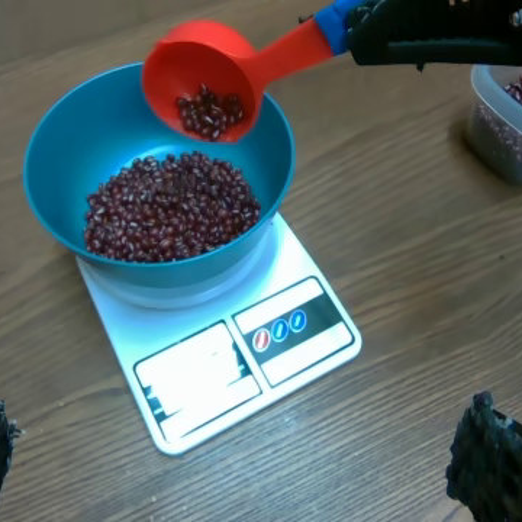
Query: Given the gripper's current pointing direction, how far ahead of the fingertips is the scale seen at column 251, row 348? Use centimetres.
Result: 18.7
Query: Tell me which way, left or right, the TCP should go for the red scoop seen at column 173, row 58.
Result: left
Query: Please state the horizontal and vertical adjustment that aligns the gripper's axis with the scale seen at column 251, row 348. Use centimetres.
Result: right by 0.8 / down by 11.9
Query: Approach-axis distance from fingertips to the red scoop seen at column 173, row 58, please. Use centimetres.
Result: 19.0
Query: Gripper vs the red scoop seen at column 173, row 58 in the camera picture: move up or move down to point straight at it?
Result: up
